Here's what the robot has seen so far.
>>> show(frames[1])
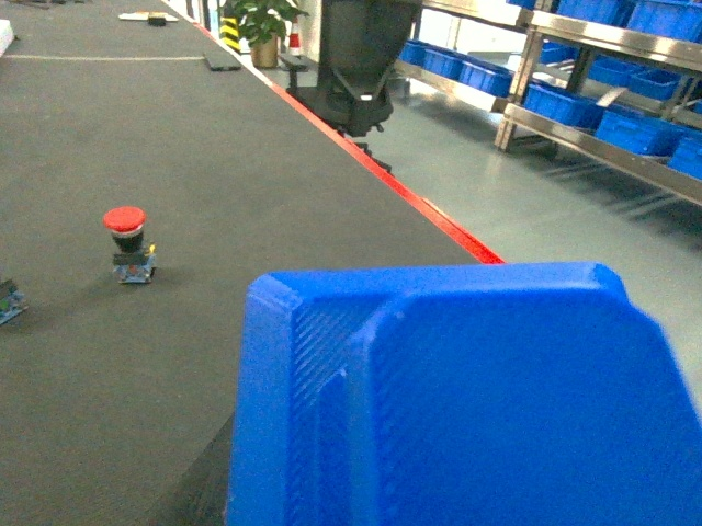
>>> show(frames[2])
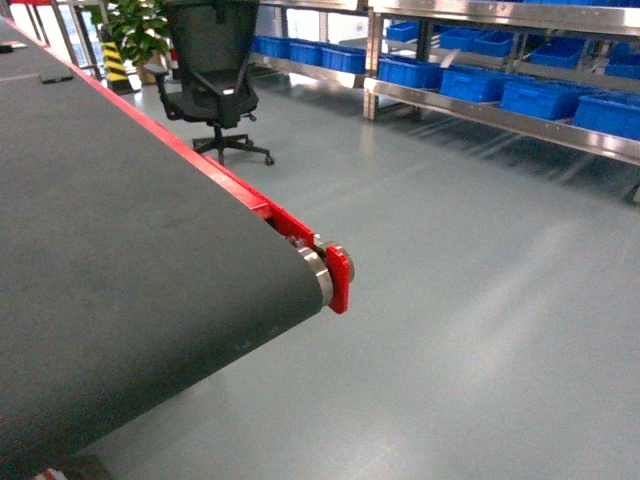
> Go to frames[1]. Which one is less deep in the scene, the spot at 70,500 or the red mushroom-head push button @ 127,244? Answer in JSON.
{"value": "spot at 70,500"}
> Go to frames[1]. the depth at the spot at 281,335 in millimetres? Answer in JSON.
{"value_mm": 72}
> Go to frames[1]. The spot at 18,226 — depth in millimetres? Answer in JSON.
{"value_mm": 551}
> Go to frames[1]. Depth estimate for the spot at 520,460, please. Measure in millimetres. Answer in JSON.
{"value_mm": 56}
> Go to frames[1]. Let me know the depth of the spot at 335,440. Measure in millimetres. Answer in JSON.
{"value_mm": 60}
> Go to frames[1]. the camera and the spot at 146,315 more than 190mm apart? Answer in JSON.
{"value": true}
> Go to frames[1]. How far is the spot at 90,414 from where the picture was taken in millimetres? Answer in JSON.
{"value_mm": 354}
